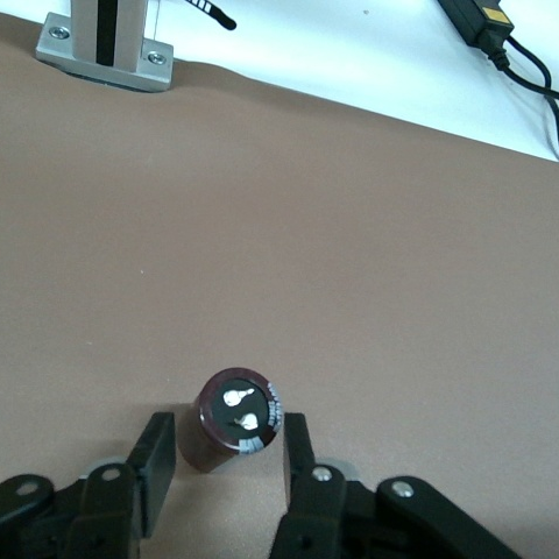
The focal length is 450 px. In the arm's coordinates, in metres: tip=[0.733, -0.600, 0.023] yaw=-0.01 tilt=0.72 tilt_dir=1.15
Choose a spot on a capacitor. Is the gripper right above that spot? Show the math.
Capacitor: pixel (235, 419)
Going straight down, the gripper lands at: (228, 455)
Offset right in the image ~ -0.003 m
Offset up in the image ~ 0.008 m
Image right, in the arm's axes = (cos(yaw), sin(yaw)) = (cos(-0.01), sin(-0.01)) = (1.000, -0.010)
Image up, in the arm's axes = (-sin(yaw), cos(yaw)) = (0.010, 1.000)
Move = offset right * image right + offset up * image up = -0.003 * (1.000, -0.010) + 0.008 * (0.010, 1.000) = (-0.003, 0.008) m
New position = tip + move = (0.733, -0.600) + (-0.003, 0.008) = (0.730, -0.592) m
Distance to move = sqrt((-0.003)**2 + 0.008**2) = 0.009 m
Lined up (within 0.02 m)? 0.009 < 0.02, so yes
